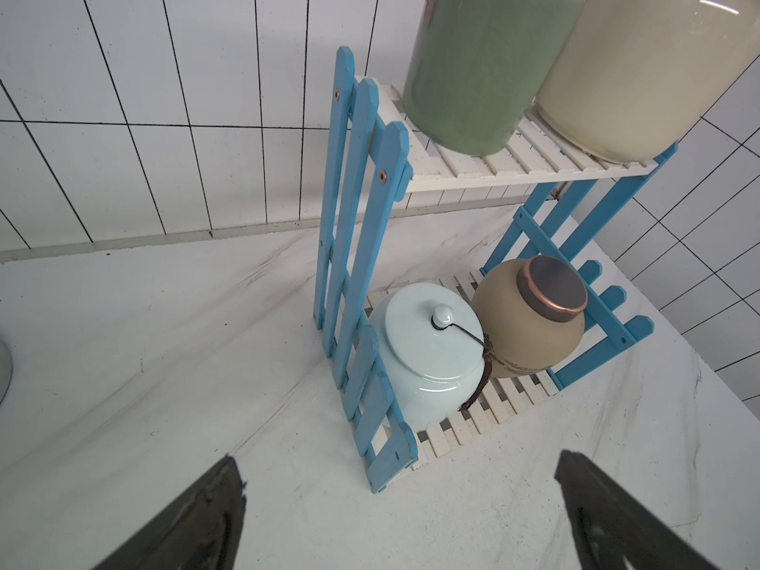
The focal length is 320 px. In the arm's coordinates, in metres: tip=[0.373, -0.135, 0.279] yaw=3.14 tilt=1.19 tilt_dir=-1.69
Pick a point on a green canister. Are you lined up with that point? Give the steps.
Green canister: at (488, 46)
Spot straight below the gripper: (311, 541)
Gap right in the image: about 0.030 m
Gap up in the image: about 0.162 m
Image right, in the arm's axes = (cos(yaw), sin(yaw)) = (cos(3.14), sin(3.14)) = (-1.000, 0.002)
Image up, in the arm's axes = (-sin(yaw), cos(yaw)) = (-0.002, -1.000)
Move = gap right * image right + gap up * image up = 0.030 * (-1.000, 0.002) + 0.162 * (-0.002, -1.000) = (-0.030, -0.162) m
New position = tip + move = (0.373, -0.135) + (-0.030, -0.162) = (0.343, -0.297) m
Distance to move = sqrt((-0.030)^2 + (-0.162)^2) = 0.165 m
Lined up (within 0.02 m)? 0.165 >= 0.02, so no
